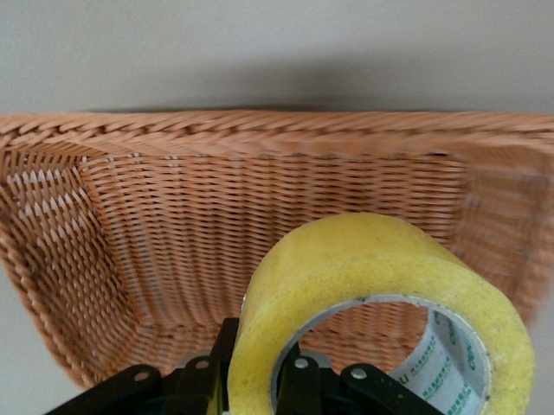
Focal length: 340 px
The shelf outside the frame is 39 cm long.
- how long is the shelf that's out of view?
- The shelf is 39 cm long.
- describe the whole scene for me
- A brown wicker basket sits on a plain light surface. In front of it, a black gripper at the bottom of the frame appears to hold a roll of yellow tape. The inside of the tape's core is whitish with green printed text.
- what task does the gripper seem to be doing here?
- It looks like it's moving a roll of tape into or out of a basket.
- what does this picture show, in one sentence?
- A close-up of a yellow tape roll at a black gripper, with a woven brown basket behind it on a light surface.
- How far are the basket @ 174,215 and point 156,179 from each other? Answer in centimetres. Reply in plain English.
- The distance is about 3.1 cm.
